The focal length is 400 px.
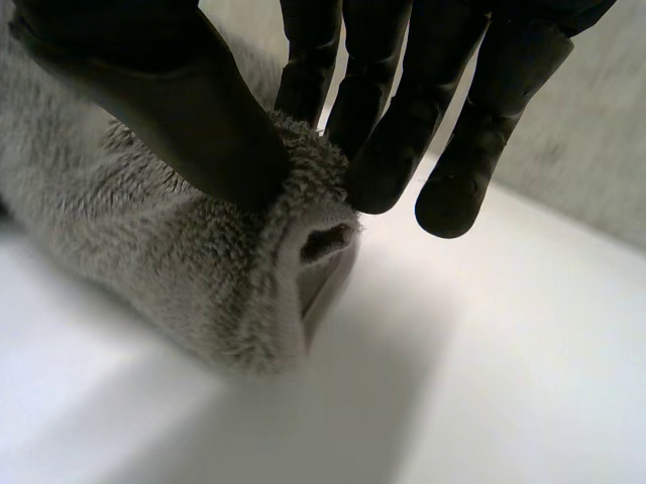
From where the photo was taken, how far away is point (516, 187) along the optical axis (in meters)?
0.58

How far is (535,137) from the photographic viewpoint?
1.807 feet

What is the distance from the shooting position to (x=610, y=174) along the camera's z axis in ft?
1.70

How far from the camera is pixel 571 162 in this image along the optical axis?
535mm

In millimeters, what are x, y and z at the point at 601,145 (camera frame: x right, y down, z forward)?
(368, -122, 514)

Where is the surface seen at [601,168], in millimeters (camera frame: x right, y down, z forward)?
(372, -92, 520)

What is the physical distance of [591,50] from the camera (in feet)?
1.62

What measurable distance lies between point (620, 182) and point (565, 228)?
0.10 m

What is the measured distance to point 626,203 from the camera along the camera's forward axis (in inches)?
20.30

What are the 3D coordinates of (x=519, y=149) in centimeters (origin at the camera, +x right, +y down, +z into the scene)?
(28.5, -12.7, 56.5)

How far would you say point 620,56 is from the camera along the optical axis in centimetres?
48.1

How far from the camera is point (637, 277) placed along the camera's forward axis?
17.60 inches

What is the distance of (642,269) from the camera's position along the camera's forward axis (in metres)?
0.47

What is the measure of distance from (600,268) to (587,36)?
29.2cm

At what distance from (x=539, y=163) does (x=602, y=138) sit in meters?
0.08
